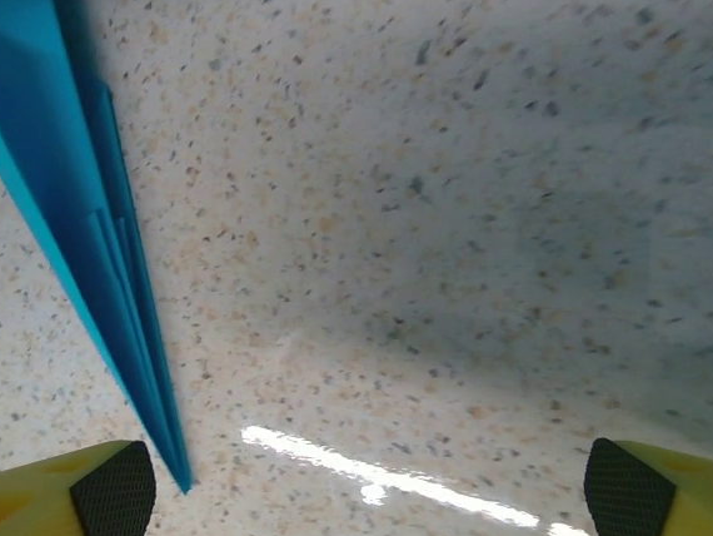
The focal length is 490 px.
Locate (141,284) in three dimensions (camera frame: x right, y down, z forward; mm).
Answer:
(-69, 5, 158)

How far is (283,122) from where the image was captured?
0.137 m

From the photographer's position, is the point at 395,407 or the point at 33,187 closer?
the point at 395,407

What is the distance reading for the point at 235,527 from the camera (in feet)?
0.495

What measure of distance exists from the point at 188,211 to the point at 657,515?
5.40 inches

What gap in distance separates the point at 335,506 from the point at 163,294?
0.084 meters

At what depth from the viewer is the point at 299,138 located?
0.135 meters

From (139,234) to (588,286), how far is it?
133 mm

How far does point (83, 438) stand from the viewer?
0.176m

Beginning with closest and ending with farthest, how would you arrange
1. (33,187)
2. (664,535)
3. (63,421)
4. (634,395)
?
(664,535), (634,395), (33,187), (63,421)

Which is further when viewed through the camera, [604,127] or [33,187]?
[33,187]

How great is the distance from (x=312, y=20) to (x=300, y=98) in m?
0.020

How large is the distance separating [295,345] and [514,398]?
61 mm

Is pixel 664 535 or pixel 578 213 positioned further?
pixel 578 213

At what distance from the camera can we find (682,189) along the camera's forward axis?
0.101 metres

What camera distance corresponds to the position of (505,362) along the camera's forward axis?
11.7 cm

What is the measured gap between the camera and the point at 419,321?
12.5 centimetres

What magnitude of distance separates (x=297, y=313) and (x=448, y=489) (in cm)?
6.2

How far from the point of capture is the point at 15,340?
0.188 metres

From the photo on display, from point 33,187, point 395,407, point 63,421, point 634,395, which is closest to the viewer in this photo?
point 634,395

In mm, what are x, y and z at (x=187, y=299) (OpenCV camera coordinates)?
(-53, 10, 154)

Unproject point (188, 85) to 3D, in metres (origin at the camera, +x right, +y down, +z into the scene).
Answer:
(-0.051, -0.055, 0.149)

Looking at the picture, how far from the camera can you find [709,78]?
98 mm
